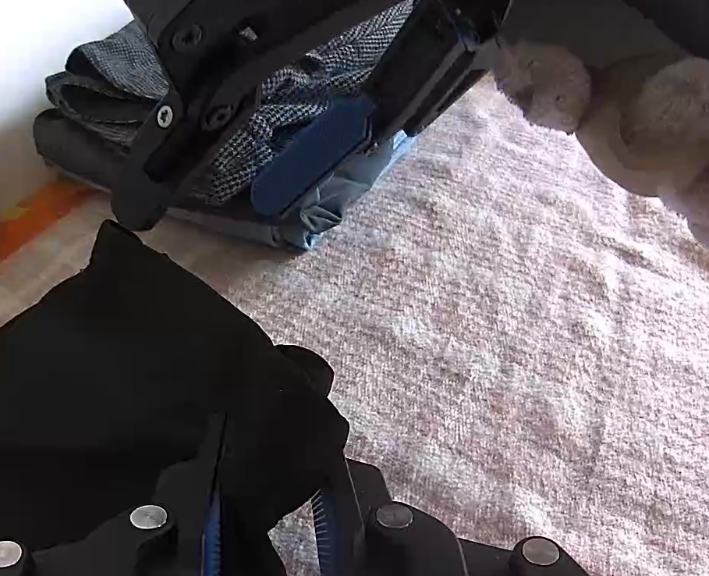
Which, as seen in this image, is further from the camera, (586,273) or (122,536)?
(586,273)

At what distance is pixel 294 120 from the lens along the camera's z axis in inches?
8.20

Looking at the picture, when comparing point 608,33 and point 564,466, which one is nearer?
point 608,33

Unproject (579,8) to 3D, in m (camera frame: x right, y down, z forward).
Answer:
(0.052, -0.060, 0.084)

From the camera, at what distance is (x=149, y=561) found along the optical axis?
6.4 centimetres

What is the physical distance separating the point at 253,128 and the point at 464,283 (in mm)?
119

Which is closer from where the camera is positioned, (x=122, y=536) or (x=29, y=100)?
(x=122, y=536)

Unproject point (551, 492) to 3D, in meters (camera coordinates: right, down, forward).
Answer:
(0.071, 0.069, 0.146)

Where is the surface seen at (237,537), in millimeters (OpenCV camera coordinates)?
(-32, 73, 122)

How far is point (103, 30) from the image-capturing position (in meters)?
0.338

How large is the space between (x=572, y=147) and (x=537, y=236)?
0.125 metres

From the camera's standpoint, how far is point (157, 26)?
7.0 centimetres

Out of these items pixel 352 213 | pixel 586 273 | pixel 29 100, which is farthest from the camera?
pixel 29 100

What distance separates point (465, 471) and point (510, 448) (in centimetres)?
2.0

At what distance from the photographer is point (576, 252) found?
236 mm

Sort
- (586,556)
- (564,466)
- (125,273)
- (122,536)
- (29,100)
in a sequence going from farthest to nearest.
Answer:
(29,100) > (125,273) > (564,466) > (586,556) > (122,536)

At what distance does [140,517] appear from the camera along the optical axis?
0.234 feet

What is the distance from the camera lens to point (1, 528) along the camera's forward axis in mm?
121

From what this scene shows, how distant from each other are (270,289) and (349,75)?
4.62 inches

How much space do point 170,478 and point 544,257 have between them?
20.8cm

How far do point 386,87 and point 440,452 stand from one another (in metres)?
0.129

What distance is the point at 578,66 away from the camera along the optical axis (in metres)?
0.090

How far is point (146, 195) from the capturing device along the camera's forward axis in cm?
11.6
